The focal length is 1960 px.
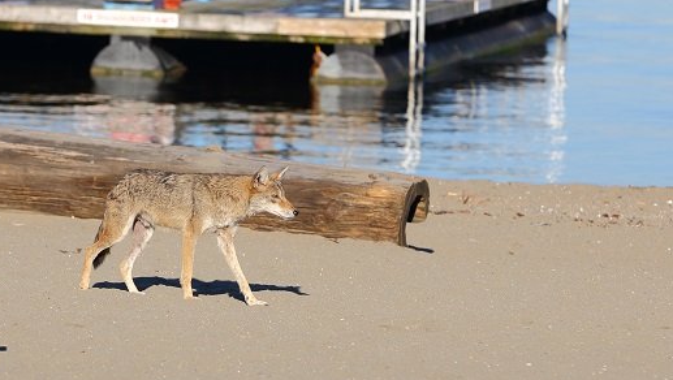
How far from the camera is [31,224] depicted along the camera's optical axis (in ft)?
48.5

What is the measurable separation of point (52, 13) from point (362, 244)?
16.6 metres

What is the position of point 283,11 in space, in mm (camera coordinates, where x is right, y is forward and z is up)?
(-856, 31492, 2871)

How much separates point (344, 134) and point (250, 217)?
36.7ft

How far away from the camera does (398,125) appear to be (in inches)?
1071

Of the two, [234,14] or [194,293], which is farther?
[234,14]

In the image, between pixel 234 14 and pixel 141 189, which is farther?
pixel 234 14

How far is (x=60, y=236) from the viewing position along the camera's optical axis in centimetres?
1439

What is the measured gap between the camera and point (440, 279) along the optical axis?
1359cm

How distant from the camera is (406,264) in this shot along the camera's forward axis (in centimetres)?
1397

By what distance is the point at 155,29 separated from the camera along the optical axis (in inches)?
1175

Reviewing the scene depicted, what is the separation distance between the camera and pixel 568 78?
114 ft

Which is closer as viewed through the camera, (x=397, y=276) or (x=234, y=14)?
(x=397, y=276)

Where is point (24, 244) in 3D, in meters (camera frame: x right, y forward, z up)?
(-2.23, 14.04, -0.39)

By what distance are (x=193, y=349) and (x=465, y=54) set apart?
24504 millimetres

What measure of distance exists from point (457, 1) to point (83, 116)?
8770mm

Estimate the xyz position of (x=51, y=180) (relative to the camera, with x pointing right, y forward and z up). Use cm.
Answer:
(-215, 1479, 7)

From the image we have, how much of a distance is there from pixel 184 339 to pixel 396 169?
39.5 ft

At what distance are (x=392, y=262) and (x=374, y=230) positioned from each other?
0.49 metres

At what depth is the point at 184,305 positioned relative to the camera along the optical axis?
12163 mm

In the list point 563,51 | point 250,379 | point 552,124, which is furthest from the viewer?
point 563,51

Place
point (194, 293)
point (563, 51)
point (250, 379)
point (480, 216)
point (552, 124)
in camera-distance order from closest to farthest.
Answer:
point (250, 379)
point (194, 293)
point (480, 216)
point (552, 124)
point (563, 51)

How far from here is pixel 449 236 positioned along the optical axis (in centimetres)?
1568
